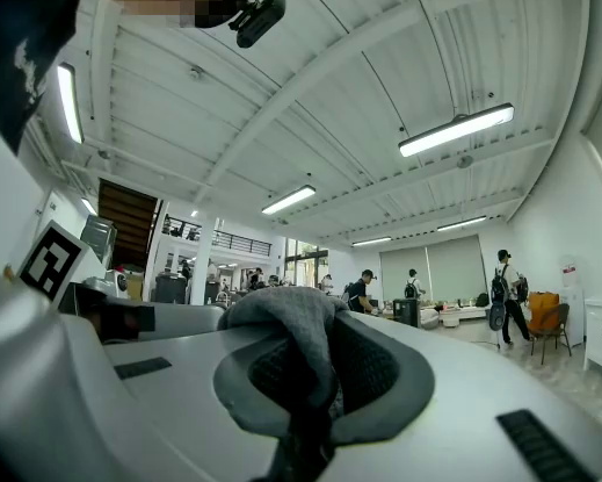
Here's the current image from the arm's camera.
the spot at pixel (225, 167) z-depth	224 centimeters.
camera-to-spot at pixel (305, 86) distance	111 centimeters.
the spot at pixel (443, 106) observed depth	111 centimeters.
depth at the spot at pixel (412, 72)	91 centimeters.
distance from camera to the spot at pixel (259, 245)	503 centimeters.
